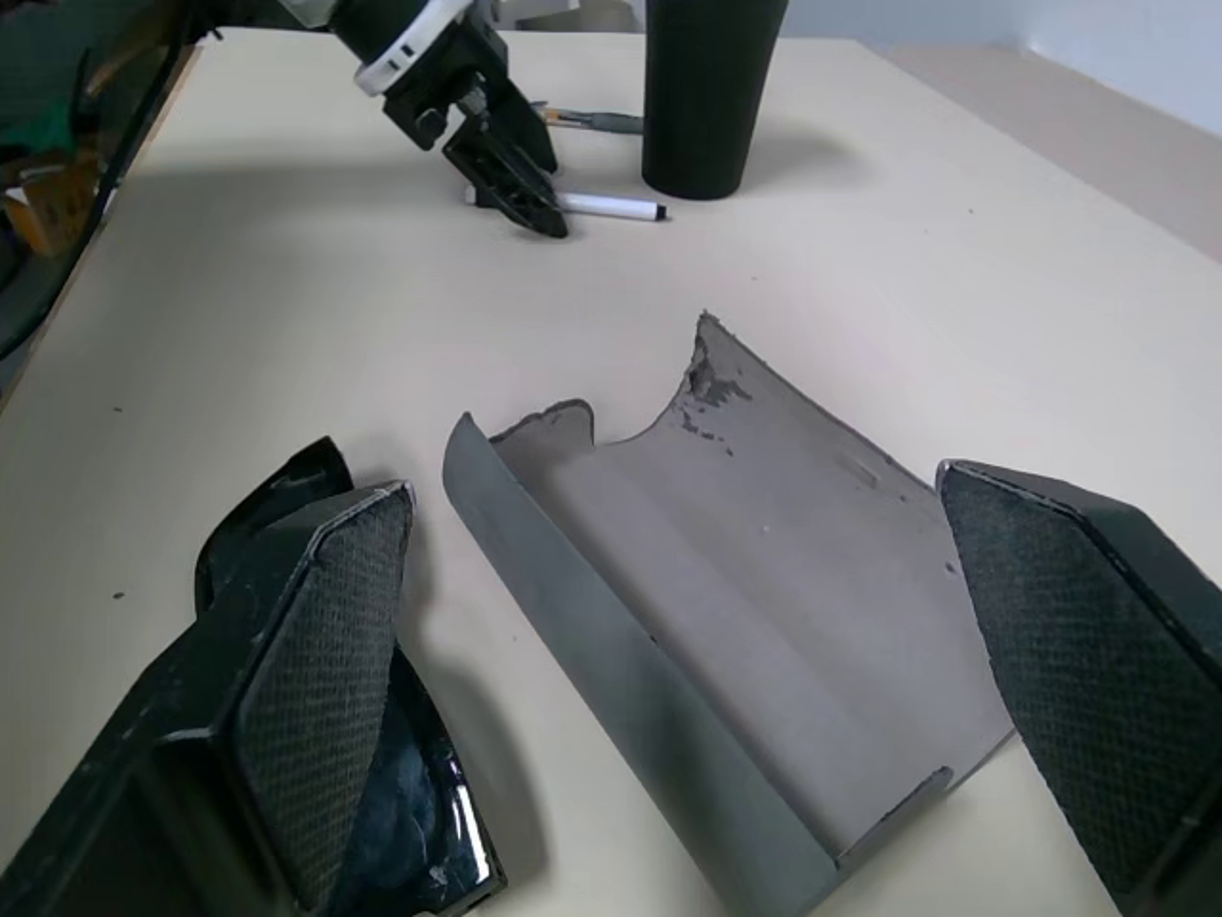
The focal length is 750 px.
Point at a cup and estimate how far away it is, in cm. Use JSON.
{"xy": [711, 98], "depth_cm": 39.9}
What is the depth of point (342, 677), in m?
0.07
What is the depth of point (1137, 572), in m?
0.07
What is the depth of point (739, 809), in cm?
16.4
